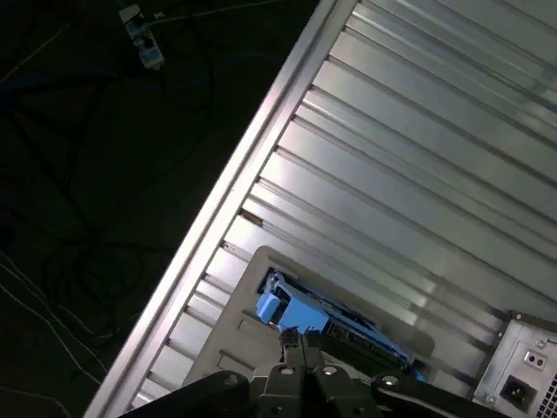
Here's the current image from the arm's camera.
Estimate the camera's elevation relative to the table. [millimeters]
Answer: 374
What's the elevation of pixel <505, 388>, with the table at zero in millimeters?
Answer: 29
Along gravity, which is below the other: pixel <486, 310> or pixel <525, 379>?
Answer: pixel <486, 310>
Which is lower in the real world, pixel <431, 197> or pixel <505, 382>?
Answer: pixel <431, 197>
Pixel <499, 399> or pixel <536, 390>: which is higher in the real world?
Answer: pixel <536, 390>
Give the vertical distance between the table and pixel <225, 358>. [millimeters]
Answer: 17
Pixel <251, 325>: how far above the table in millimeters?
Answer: 18
